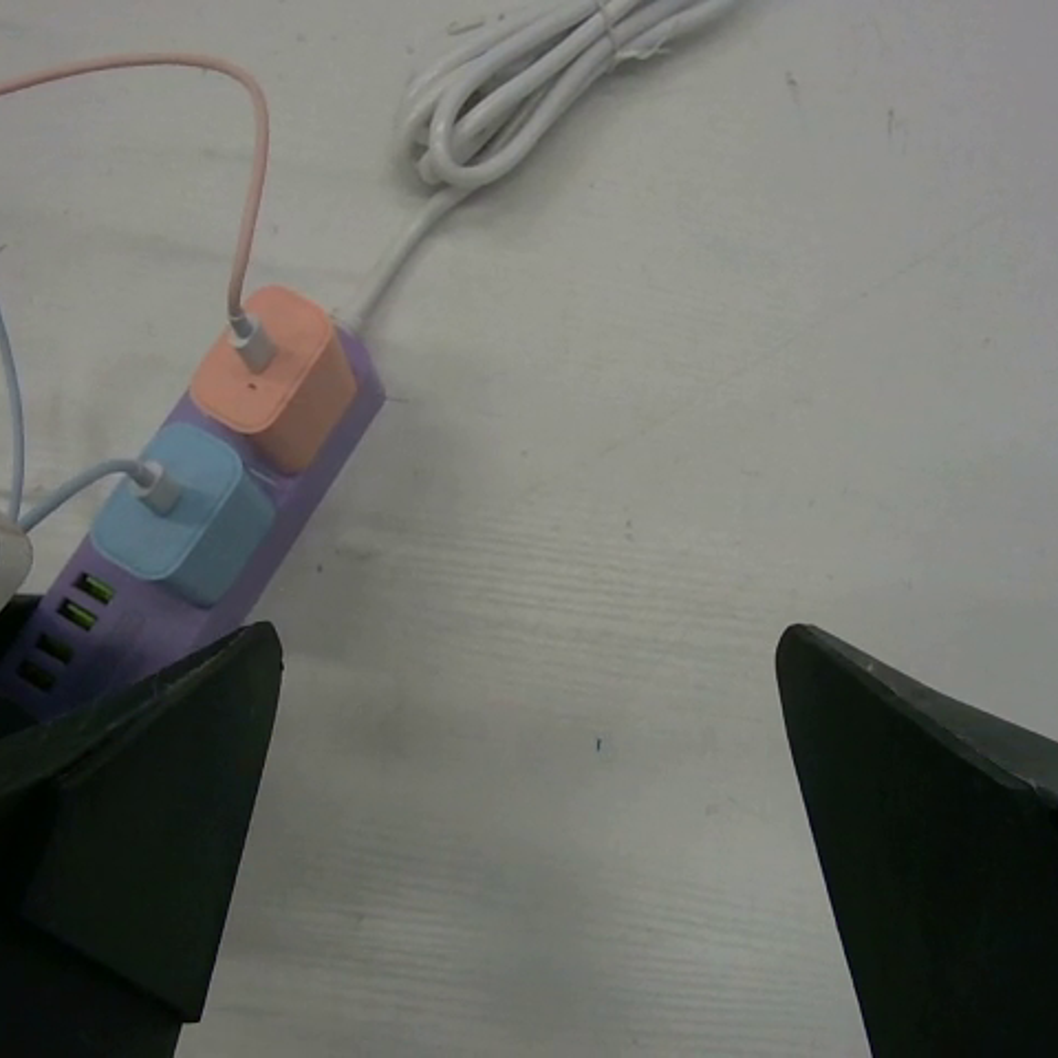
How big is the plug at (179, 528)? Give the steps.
Physical size ≈ 4.2 cm
Edge pixels: (145, 580), (233, 451)
Apparent size = √((233 − 145)² + (580 − 451)²) = 156 px
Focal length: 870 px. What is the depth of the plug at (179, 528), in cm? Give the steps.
Distance from the camera = focal length × physical size ÷ apparent size = 870 × 4.2 ÷ 156 = 23.4 cm
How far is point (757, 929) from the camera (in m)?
0.279
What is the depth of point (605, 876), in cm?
28.1
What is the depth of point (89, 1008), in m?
0.087
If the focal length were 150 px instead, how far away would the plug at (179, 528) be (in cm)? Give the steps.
Distance from the camera = focal length × physical size ÷ apparent size = 150 × 4.2 ÷ 156 = 4.0 cm
